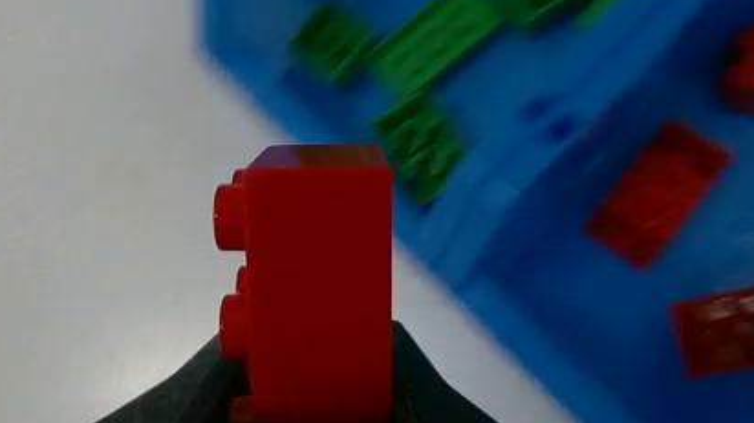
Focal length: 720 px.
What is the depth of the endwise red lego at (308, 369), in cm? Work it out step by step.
Physical size: about 2.1 cm
Opposite edges: (246, 370), (393, 369)
Size in the image = sqrt((393 - 246)^2 + (370 - 369)^2) = 147 px
Distance from the camera = focal length * physical size / size in the image = 720 * 2.1 / 147 = 10.3 cm
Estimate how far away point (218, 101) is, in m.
0.388
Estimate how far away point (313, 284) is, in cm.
9.8
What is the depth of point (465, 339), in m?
0.339
